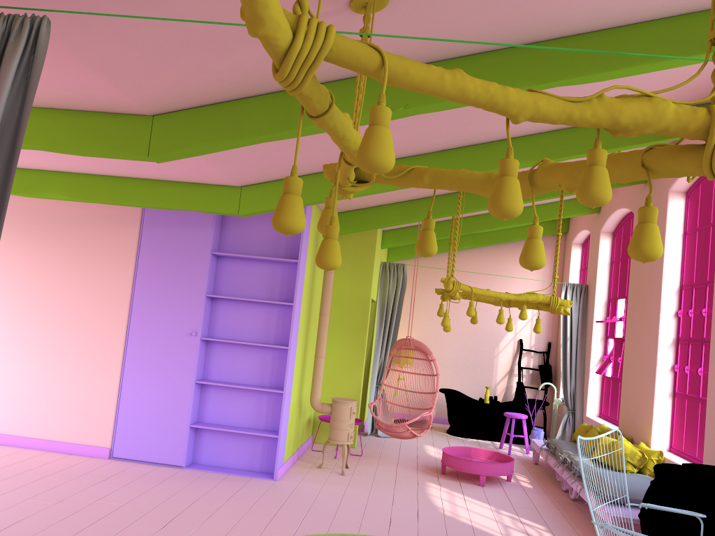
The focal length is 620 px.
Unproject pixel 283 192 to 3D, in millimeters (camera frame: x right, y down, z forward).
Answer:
(-219, -244, 1840)

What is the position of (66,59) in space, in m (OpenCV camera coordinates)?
(-1.49, -1.10, 3.17)

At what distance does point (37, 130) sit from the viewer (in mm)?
4042

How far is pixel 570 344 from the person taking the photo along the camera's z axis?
32.0 feet

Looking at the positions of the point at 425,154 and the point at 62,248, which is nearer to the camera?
the point at 425,154

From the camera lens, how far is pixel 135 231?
689cm

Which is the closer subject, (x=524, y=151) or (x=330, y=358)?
(x=524, y=151)

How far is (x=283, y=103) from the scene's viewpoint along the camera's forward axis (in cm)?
390

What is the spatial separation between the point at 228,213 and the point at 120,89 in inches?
97.4

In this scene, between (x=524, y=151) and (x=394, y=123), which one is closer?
(x=394, y=123)

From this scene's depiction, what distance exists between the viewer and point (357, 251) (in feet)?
29.0

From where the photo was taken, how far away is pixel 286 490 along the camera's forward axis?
620cm

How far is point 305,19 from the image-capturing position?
156cm

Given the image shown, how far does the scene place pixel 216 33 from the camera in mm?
3099

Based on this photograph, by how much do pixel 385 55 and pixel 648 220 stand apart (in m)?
0.97

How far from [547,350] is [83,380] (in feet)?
26.7

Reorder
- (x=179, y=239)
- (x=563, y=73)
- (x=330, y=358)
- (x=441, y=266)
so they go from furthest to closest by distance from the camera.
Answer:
1. (x=441, y=266)
2. (x=330, y=358)
3. (x=179, y=239)
4. (x=563, y=73)

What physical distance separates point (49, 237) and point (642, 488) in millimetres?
6730

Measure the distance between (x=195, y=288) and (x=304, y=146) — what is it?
244 centimetres

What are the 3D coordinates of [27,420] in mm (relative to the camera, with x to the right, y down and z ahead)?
(-3637, 1603, 6825)

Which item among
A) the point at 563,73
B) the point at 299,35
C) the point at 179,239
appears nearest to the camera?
the point at 299,35

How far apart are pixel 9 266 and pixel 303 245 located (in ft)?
11.0

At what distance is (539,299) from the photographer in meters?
7.17
